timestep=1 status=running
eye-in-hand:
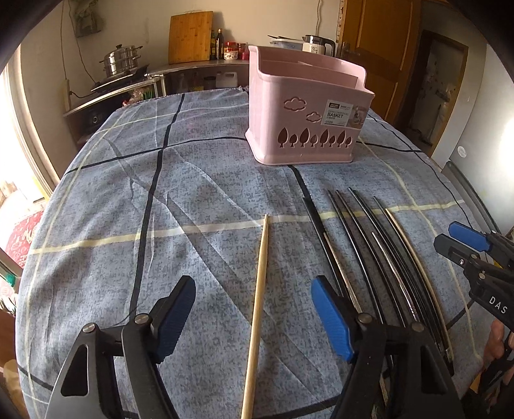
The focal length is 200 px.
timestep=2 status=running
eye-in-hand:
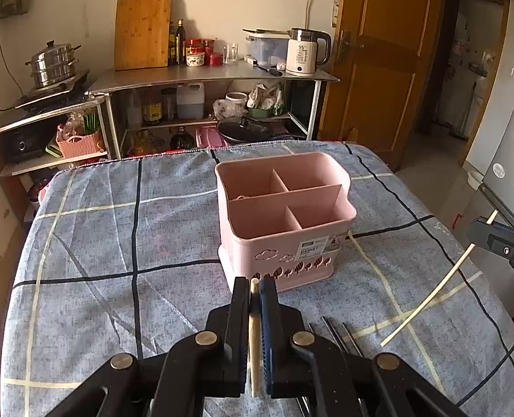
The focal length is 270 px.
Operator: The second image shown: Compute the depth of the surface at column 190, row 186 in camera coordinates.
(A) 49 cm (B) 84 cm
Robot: A
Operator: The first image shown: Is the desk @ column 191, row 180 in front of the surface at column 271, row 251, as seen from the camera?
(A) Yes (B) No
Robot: B
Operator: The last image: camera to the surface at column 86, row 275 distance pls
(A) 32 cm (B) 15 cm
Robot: A
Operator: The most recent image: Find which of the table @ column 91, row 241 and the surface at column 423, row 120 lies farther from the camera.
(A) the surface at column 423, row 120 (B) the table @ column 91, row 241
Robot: A
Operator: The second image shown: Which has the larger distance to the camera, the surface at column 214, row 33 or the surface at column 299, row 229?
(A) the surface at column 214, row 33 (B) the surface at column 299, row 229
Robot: A
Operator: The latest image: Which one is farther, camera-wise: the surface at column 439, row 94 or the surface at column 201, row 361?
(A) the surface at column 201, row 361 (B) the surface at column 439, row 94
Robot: B
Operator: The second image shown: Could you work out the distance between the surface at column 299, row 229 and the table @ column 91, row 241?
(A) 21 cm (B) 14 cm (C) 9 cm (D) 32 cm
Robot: D
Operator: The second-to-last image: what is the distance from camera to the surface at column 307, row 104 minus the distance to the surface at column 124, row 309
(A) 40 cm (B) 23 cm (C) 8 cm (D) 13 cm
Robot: C
